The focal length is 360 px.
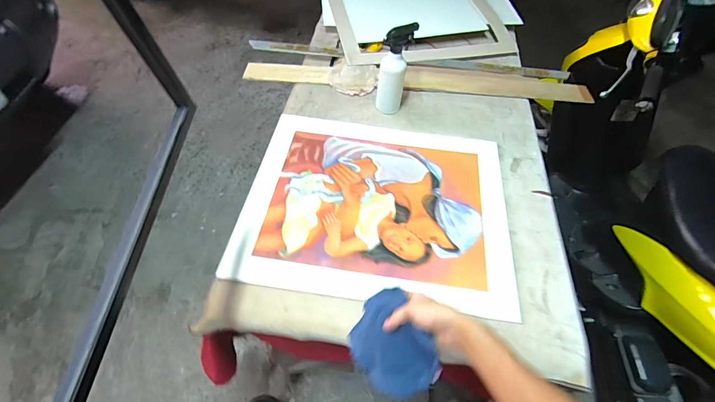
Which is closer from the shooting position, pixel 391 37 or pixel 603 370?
pixel 391 37

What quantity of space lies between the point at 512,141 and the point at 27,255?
6.586 feet

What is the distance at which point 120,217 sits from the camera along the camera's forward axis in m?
1.697

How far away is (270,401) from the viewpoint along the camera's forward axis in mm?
1147

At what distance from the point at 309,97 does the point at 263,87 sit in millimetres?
1398

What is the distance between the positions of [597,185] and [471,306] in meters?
1.196

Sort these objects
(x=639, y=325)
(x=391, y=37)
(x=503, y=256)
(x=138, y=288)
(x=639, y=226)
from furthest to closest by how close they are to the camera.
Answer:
1. (x=138, y=288)
2. (x=639, y=226)
3. (x=639, y=325)
4. (x=391, y=37)
5. (x=503, y=256)

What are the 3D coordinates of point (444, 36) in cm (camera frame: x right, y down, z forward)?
(31.2, -58.5, 126.7)

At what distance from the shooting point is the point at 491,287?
0.702 metres

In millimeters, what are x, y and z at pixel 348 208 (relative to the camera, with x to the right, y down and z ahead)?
(-21, 18, 813)

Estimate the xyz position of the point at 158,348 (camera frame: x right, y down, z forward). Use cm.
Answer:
(-76.3, 56.4, 136.0)

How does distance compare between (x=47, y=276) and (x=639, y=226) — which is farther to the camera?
(x=47, y=276)

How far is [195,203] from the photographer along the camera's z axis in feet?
5.689

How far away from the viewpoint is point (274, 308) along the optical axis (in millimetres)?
677

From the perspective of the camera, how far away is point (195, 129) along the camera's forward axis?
2041 millimetres

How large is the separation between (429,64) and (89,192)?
1.715m

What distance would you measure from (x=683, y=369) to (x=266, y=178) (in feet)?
3.925

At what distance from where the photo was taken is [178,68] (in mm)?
2443

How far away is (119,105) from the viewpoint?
213.1 cm

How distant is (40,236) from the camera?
1600 mm

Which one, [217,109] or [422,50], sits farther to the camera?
[217,109]

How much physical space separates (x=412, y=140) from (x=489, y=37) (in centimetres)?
60.7

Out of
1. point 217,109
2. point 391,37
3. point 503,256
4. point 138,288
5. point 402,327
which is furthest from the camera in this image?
point 217,109
